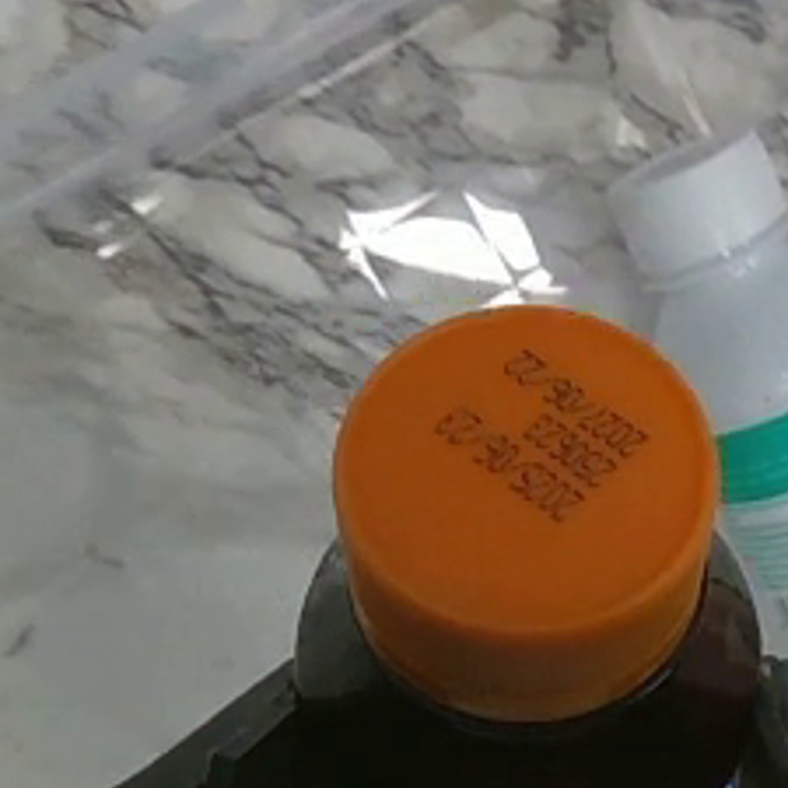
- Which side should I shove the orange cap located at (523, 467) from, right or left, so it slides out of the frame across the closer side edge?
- left
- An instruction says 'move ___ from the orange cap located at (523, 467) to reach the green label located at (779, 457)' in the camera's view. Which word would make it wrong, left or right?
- left
